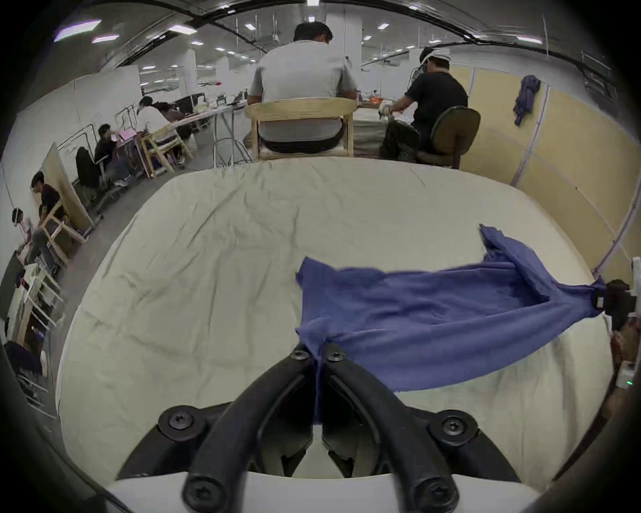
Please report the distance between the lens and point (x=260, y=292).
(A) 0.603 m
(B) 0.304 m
B

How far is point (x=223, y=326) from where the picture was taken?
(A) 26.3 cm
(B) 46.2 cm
A

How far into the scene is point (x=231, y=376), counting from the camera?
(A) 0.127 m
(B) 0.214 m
B

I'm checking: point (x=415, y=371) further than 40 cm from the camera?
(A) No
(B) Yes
A

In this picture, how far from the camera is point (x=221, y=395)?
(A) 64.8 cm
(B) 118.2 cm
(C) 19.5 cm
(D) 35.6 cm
C

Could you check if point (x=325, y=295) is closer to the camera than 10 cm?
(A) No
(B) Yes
A

